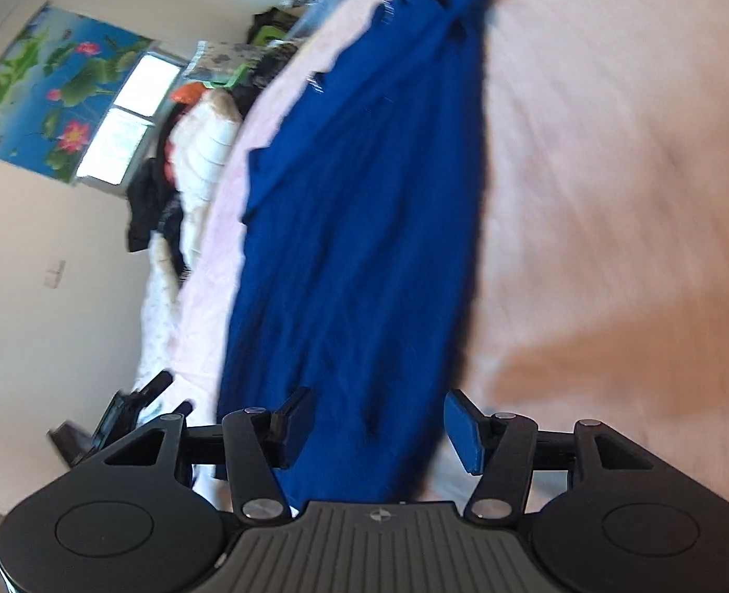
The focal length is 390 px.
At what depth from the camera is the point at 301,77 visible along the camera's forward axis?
0.679 meters

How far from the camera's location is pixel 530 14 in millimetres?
219

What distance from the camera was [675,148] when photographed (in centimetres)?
12.4

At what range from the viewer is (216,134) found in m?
0.928

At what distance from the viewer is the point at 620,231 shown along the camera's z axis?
5.67 inches

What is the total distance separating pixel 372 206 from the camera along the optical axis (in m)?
0.302

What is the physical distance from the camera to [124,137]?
7.005 feet

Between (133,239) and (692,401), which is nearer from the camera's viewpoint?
(692,401)

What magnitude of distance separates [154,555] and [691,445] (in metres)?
0.162

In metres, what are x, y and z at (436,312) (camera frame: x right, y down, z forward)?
(0.041, 0.009, 0.217)

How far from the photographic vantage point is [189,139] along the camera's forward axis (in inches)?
40.00

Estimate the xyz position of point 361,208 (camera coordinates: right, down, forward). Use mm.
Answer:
(-2, -72, 313)

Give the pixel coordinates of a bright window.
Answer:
[127, 116]

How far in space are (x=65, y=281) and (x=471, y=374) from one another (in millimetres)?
2573

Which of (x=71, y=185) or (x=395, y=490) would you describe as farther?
(x=71, y=185)

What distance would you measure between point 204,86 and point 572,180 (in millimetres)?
1403

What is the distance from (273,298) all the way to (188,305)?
1.837 ft

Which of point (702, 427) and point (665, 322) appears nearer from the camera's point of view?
point (702, 427)
